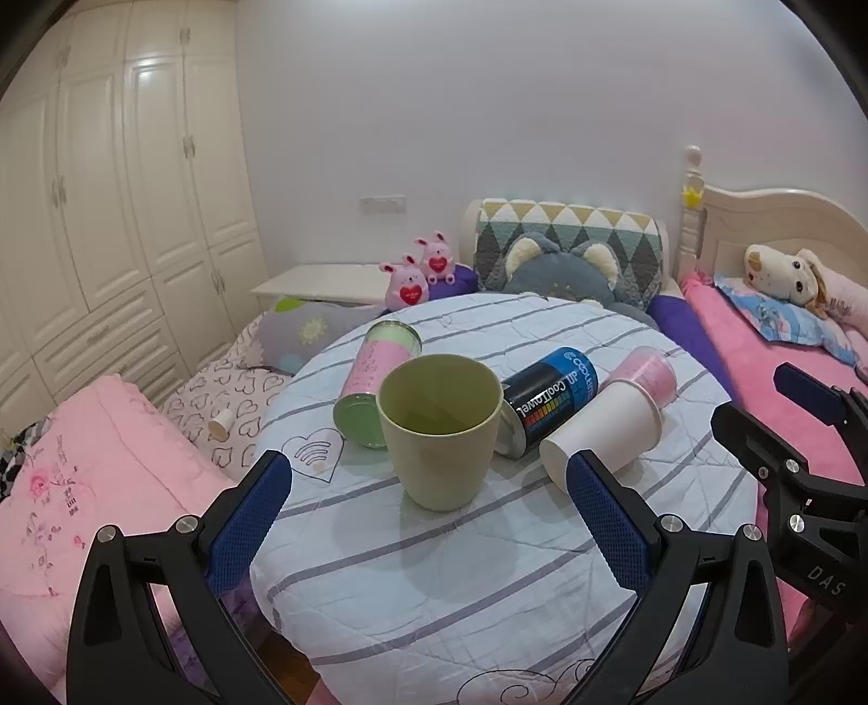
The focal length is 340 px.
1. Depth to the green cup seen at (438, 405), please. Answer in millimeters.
246 mm
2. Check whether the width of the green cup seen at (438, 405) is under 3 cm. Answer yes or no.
no
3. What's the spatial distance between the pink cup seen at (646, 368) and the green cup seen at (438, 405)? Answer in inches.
7.9 in
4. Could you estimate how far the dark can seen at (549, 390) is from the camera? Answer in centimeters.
26.1 cm
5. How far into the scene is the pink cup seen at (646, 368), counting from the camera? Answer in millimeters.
266 mm
